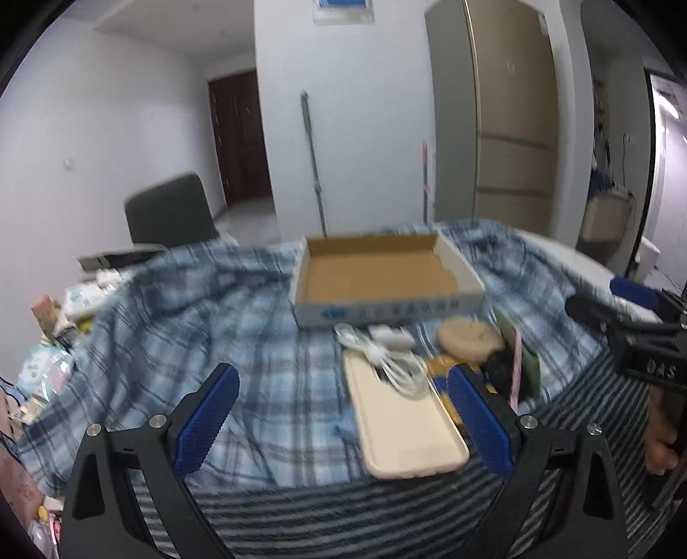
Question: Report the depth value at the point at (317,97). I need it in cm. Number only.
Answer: 112.9

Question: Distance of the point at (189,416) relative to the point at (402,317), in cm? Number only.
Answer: 27.1

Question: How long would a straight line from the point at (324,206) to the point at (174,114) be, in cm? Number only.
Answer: 241.1

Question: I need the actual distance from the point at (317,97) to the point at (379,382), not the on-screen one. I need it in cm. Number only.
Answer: 144.2

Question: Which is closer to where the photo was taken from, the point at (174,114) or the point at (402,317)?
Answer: point at (402,317)

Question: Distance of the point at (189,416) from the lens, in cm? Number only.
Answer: 6.8

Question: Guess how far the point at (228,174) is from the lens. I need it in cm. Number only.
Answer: 356.7

